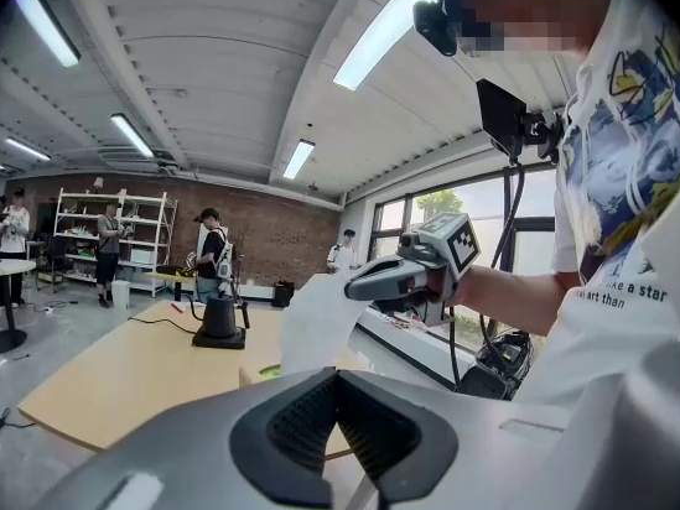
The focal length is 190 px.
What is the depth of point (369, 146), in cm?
234.7
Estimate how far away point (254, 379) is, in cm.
38.3
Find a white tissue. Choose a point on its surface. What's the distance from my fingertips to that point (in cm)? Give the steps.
Where the fingertips would meet: at (347, 365), depth ≈ 11.0 cm
White tissue: at (320, 316), depth ≈ 22.5 cm
Ahead = object depth - fingertip depth = 22.5 - 11.0 = 11.5 cm
Right of the fingertips ≈ -2.6 cm
Down from the fingertips ≈ -0.8 cm
Total distance = sqrt(ahead^2 + right^2 + down^2) = sqrt(11.5^2 + (-2.6)^2 + (-0.8)^2) = 11.8 cm
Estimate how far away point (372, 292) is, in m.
0.223
